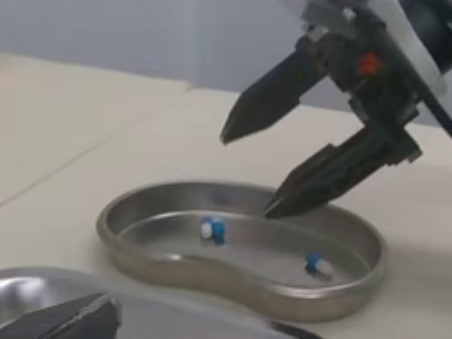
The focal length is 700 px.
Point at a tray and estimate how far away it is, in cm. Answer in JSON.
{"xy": [151, 228], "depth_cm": 43.3}
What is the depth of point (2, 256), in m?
0.402
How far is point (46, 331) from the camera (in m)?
0.079
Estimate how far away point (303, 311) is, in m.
0.359
